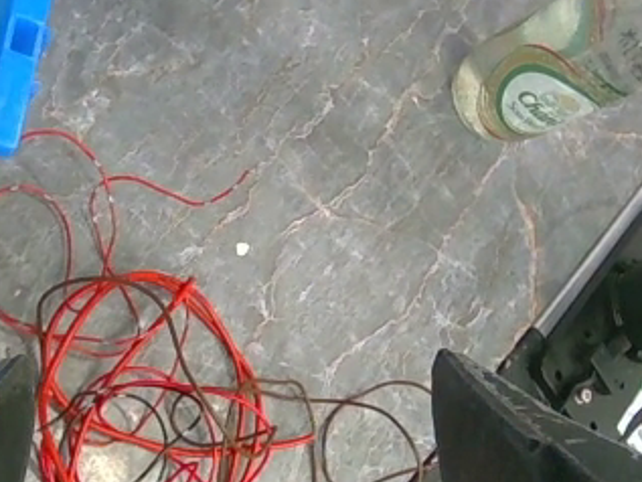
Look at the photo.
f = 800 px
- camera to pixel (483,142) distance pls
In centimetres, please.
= 50.6
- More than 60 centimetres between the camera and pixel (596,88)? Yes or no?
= No
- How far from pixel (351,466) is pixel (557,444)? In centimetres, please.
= 31.0
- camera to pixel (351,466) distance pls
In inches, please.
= 15.6
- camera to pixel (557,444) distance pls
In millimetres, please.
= 99
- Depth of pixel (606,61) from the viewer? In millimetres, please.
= 418
